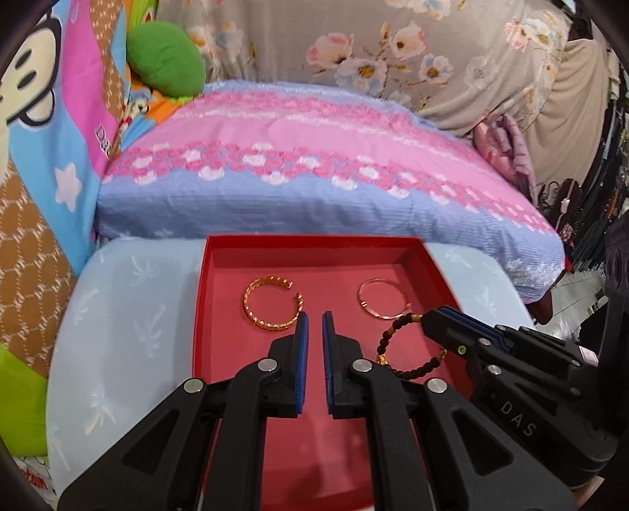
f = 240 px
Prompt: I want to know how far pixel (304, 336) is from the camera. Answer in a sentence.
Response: Measured from the camera, pixel (304, 336) is 3.9 inches away.

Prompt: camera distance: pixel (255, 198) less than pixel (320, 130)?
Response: Yes

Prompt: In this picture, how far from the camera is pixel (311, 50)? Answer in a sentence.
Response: Pixel (311, 50) lies at roughly 27.4 inches from the camera.

